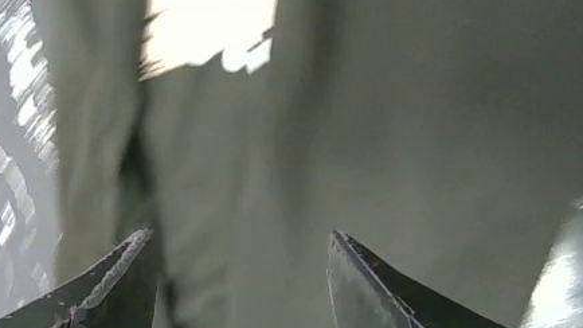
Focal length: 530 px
Tell me how far into the scene the cloth near x=415, y=100 sits, measured from the camera.
Answer: The camera is 19.6 centimeters from the cloth near x=415, y=100.
Does reaching the cloth near x=415, y=100 mean moving the hand left or right?
Answer: My answer: right.
